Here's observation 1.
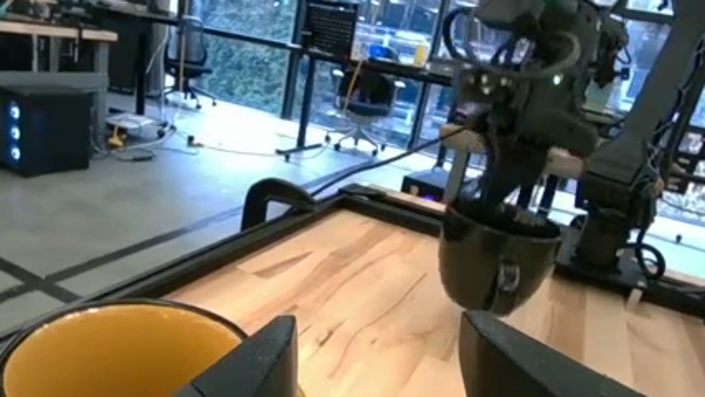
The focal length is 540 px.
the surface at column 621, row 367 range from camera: 0.5 meters
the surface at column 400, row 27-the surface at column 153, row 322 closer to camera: the surface at column 153, row 322
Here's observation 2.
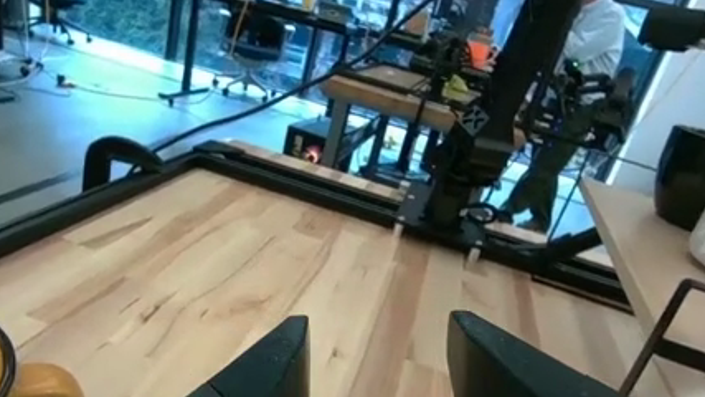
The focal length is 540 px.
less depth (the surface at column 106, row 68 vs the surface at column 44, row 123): the surface at column 44, row 123
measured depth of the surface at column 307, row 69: 4.6 meters
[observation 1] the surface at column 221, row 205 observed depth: 3.3 meters
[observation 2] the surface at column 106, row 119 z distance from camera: 3.6 meters
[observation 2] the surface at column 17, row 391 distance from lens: 0.2 meters
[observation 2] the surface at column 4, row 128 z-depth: 3.0 meters
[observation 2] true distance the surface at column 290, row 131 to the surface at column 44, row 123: 1.7 meters
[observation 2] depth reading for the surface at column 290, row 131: 2.8 meters
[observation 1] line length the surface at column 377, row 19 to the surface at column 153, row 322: 4.6 meters
